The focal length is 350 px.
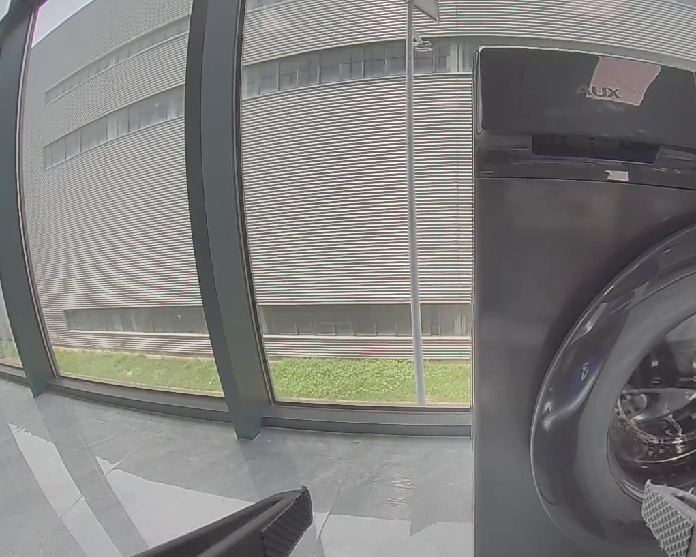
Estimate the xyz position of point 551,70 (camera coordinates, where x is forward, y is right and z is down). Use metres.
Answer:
(0.250, 0.162, -0.189)

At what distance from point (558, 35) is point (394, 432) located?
1.267m

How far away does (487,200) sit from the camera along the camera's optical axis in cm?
29.2

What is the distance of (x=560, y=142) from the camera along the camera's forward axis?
0.255 m

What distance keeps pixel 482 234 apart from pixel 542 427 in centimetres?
19.5

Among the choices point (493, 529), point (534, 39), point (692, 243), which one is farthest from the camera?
point (534, 39)

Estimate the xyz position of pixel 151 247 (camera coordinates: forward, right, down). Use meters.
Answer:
(1.299, -0.724, -0.121)

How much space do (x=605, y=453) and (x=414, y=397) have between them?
847 mm

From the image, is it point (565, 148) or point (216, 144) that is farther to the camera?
point (216, 144)

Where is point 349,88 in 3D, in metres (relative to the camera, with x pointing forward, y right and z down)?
(0.970, -0.021, -0.534)

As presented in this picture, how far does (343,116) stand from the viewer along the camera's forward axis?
0.992m

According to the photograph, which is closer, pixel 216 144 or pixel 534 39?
pixel 534 39

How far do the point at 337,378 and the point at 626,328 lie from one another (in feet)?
3.329

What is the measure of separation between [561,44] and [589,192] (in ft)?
2.647

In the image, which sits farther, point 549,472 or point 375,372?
point 375,372

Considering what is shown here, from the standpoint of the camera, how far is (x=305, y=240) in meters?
1.104

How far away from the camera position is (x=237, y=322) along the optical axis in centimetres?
112.9

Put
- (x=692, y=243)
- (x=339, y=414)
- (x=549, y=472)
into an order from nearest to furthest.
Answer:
(x=692, y=243)
(x=549, y=472)
(x=339, y=414)

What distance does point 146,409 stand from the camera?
1.417 m

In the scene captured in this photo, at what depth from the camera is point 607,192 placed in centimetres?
25.0

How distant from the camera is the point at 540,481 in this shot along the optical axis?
0.962 feet

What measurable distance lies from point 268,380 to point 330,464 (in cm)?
39.8

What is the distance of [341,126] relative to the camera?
1.001 metres
